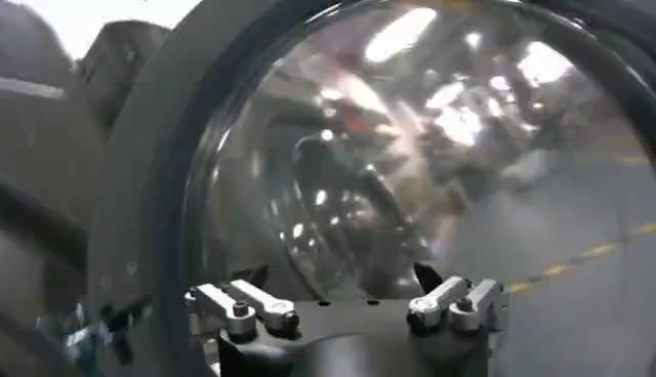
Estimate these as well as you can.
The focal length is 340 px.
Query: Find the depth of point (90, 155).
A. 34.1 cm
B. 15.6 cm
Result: A
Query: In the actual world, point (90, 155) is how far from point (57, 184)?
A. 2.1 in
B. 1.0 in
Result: A
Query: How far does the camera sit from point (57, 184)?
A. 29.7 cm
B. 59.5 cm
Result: A
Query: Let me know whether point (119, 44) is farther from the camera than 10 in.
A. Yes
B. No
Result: A
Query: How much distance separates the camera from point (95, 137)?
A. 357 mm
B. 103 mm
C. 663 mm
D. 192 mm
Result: A
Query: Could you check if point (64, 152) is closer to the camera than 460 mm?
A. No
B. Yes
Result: B
